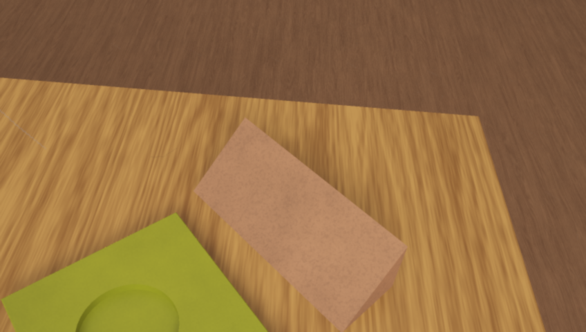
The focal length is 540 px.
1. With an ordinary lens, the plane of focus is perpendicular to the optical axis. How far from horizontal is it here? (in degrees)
44 deg
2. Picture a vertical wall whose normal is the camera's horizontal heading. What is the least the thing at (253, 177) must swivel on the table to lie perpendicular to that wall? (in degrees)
48 deg
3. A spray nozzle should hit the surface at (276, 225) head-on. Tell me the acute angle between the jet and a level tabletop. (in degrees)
48 deg
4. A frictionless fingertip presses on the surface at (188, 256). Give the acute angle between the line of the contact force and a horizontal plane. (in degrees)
90 deg
